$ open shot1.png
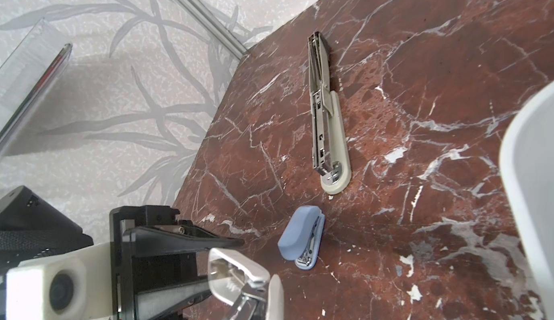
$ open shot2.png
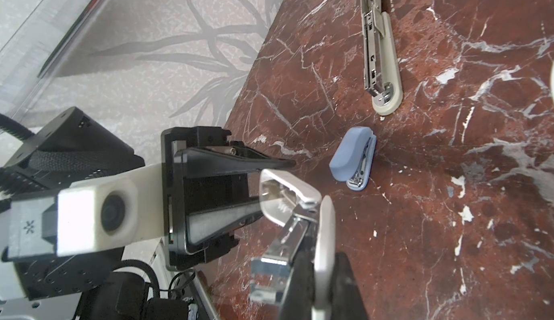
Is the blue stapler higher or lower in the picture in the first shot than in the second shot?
lower
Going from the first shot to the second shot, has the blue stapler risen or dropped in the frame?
risen
